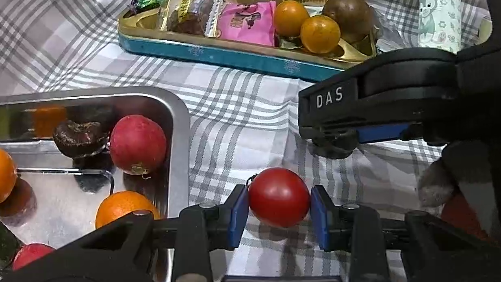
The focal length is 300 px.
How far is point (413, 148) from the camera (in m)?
0.252
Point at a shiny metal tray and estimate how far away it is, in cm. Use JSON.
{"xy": [59, 213], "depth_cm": 16.1}
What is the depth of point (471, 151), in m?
0.116
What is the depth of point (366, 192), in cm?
21.2
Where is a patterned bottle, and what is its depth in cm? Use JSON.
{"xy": [440, 16], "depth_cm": 34.7}
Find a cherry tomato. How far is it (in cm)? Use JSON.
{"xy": [280, 198], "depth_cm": 14.7}
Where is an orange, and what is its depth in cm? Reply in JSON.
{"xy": [117, 204], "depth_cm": 13.7}
